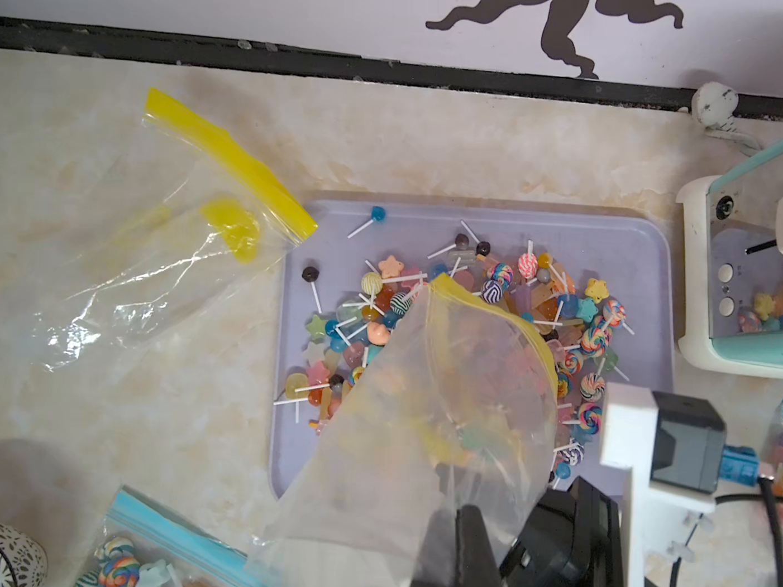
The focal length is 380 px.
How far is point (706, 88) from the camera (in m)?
0.38
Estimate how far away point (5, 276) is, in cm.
33.7
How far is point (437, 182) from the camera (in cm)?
37.5
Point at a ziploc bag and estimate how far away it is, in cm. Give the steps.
Position in the image: (190, 217)
Edges: (98, 349), (241, 148)
Span in the image = √((241 − 98)² + (349 − 148)²) = 247 px
Real span ≈ 21.5 cm
Distance from the camera = focal length × real span ÷ span in the image = 380 × 21.5 ÷ 247 = 33.1 cm
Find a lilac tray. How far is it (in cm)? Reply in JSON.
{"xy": [615, 249], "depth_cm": 38.1}
